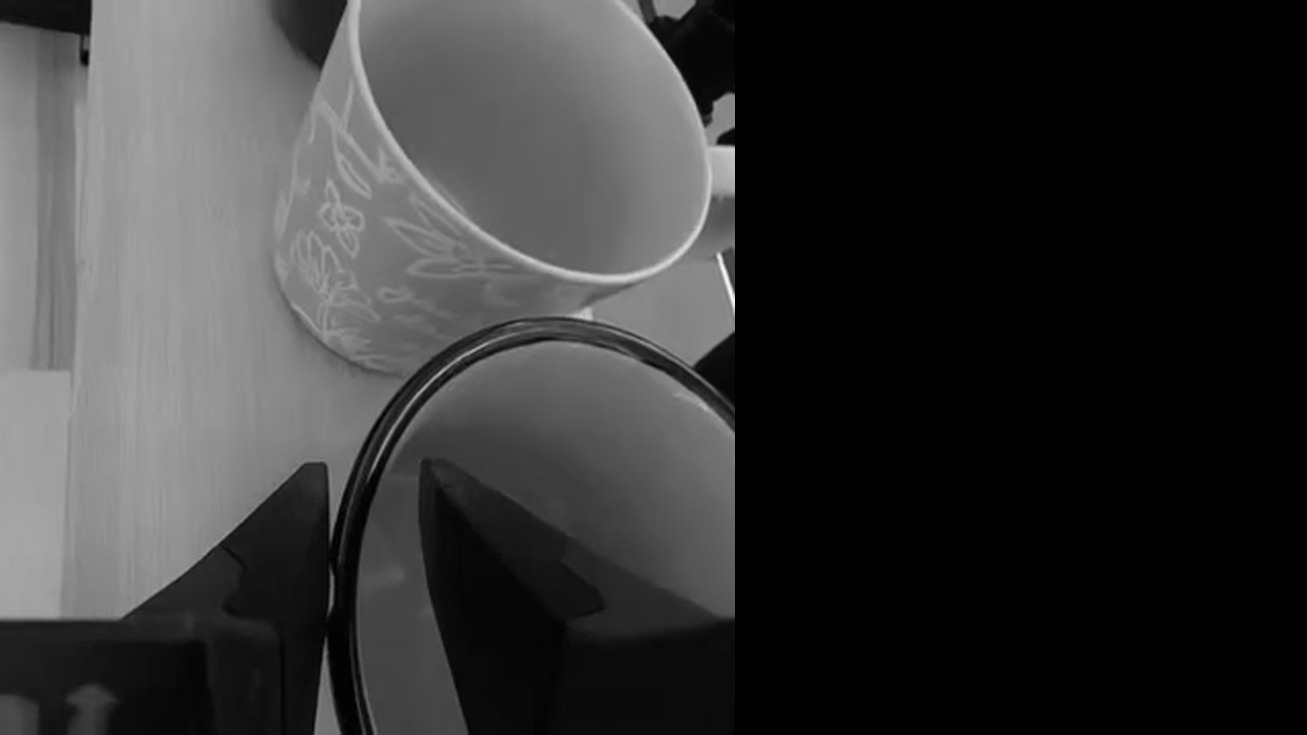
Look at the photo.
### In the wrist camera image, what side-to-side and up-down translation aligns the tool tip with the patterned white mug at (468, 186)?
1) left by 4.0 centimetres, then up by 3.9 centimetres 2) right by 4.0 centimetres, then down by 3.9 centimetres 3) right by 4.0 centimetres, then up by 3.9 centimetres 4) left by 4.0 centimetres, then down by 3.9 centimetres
3

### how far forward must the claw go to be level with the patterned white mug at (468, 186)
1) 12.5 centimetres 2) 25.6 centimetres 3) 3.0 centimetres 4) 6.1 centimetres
1

